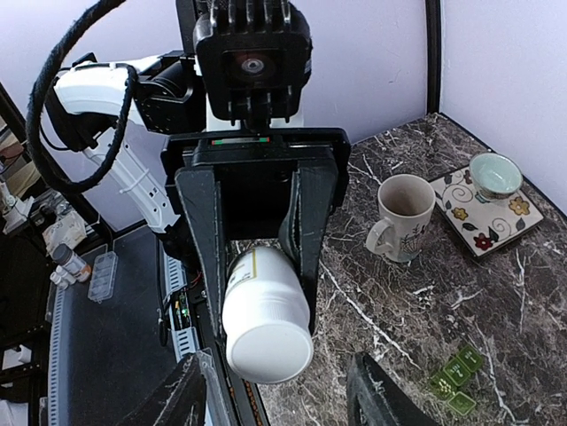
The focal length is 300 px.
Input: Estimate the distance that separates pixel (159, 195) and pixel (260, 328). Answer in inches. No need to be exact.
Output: Just about 17 in.
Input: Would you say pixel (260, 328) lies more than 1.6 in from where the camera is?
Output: yep
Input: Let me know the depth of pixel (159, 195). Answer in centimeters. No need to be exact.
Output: Looks like 48 cm.
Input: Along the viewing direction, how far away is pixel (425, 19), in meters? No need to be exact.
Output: Roughly 0.63 m.
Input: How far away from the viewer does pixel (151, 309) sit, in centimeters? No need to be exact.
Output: I'd estimate 57 cm.
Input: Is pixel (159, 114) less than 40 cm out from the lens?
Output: yep
